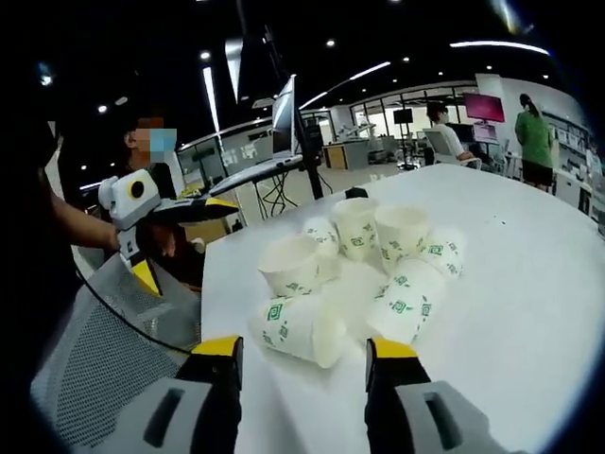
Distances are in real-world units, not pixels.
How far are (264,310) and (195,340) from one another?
6.33 inches

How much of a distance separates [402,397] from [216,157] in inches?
234.82

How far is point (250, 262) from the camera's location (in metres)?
0.391

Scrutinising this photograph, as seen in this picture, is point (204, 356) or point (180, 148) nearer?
point (204, 356)

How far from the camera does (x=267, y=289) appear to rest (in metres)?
0.302

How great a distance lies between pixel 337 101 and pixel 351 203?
6.119 meters

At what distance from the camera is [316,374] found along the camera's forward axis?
0.545 feet

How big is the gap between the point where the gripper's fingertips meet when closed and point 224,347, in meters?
0.066

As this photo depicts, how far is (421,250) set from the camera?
20.9 centimetres

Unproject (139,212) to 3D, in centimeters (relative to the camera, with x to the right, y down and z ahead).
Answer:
(-21.9, -4.2, 19.7)

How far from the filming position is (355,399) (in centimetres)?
13.2

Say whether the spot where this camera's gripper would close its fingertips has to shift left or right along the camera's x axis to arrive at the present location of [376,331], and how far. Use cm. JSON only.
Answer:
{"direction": "right", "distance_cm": 4.9}

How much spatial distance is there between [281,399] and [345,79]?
5611 mm

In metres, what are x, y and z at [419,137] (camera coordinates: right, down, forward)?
(2.863, -2.626, 3.789)

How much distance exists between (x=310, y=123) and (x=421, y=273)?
6070 millimetres

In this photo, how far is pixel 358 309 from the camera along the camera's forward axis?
22.7cm

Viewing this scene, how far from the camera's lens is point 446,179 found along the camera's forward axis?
0.596m

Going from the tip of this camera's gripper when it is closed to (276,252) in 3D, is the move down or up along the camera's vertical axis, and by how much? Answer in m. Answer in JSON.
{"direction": "up", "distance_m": 0.045}

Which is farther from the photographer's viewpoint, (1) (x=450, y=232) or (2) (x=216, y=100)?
(2) (x=216, y=100)

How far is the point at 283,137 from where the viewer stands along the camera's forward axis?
1.821 ft

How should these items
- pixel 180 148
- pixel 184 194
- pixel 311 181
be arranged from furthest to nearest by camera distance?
pixel 180 148 → pixel 184 194 → pixel 311 181

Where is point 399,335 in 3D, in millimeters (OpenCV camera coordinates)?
(78, 75, 136)

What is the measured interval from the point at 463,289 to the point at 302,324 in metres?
0.217

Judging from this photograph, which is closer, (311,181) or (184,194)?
(311,181)

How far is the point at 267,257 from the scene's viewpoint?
22.7 centimetres

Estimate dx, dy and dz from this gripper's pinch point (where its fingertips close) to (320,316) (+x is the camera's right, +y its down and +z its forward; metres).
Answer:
(0.003, 0.003, 0.026)

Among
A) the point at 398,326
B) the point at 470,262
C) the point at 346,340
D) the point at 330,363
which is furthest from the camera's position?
the point at 470,262
